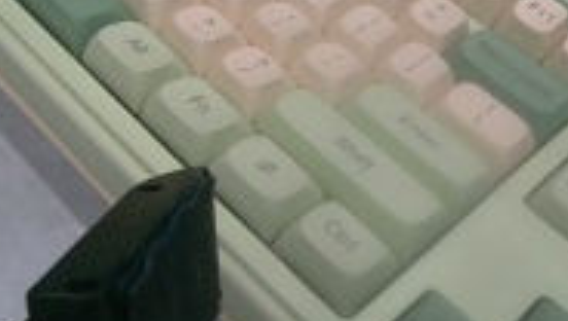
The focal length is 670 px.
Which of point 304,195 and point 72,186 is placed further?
point 72,186

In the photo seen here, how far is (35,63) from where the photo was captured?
17.6 centimetres

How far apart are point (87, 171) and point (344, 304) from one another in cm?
7.5

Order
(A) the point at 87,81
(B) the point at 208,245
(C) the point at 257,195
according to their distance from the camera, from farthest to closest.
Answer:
(A) the point at 87,81 > (C) the point at 257,195 > (B) the point at 208,245

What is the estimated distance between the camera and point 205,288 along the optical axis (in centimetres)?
9.5

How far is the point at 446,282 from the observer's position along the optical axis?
145mm

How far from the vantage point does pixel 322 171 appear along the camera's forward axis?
0.16 meters

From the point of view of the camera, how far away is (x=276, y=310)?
0.458ft

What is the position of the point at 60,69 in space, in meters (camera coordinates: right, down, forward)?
(-0.053, -0.022, 0.173)

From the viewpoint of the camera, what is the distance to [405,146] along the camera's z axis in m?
0.16

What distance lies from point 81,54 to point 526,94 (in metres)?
0.12

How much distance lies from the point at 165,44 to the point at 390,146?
2.41 inches

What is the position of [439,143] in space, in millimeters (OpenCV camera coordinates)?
(39, -4, 163)

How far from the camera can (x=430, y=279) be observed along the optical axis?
0.477ft

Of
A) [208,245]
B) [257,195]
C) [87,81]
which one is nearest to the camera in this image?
[208,245]

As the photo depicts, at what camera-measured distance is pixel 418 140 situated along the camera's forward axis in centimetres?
16.3

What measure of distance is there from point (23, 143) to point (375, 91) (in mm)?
91

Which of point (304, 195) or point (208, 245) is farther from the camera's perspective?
point (304, 195)

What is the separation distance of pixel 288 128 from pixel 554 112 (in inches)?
2.82

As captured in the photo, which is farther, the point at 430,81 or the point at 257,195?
the point at 430,81

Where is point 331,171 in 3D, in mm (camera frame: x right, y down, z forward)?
(11, 3, 155)

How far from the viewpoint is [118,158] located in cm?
16.0

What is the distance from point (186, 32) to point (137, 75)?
19 millimetres
